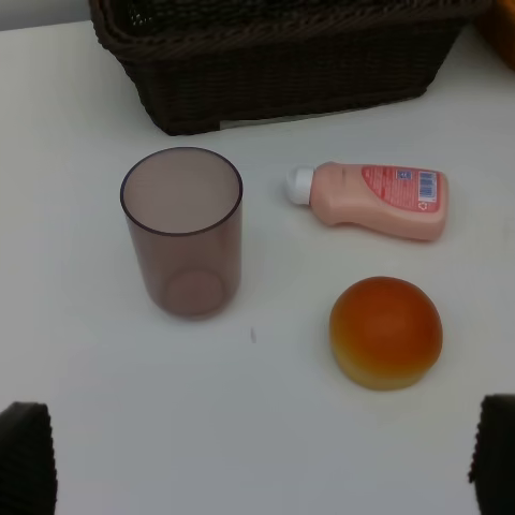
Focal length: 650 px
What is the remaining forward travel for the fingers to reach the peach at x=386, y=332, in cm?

Roughly 22.7 centimetres

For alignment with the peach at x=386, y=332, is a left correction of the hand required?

No

